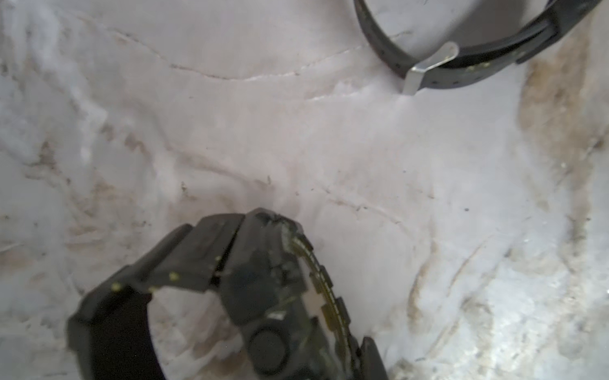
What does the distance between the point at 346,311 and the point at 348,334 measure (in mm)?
17

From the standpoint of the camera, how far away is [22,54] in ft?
0.458

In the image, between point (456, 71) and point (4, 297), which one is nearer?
point (456, 71)

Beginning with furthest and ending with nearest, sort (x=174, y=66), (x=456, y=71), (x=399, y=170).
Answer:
(x=174, y=66) → (x=399, y=170) → (x=456, y=71)

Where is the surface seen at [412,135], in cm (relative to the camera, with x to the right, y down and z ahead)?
(4.1, -1.9, 10.3)

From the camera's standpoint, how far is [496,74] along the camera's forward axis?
99 millimetres

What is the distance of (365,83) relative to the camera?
0.108 m

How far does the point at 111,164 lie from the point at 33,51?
6.6 cm

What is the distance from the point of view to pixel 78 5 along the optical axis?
13.5cm

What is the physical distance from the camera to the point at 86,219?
12.9cm

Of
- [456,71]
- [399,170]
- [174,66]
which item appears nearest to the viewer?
[456,71]

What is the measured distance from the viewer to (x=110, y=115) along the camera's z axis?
129mm

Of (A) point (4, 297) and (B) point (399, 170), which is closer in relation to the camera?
(B) point (399, 170)

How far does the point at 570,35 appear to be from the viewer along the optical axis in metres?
0.095

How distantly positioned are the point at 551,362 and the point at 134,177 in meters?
0.177

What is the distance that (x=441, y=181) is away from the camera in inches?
3.95

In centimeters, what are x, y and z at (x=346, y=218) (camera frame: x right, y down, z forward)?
(1.7, 1.1, 10.6)

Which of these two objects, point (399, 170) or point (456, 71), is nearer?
point (456, 71)

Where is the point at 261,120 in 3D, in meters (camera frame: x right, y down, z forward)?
(-0.017, -0.027, 0.115)

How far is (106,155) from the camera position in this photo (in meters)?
0.128

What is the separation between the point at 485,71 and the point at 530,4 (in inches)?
1.55

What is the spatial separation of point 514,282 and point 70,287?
0.605 feet

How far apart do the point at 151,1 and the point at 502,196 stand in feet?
0.537
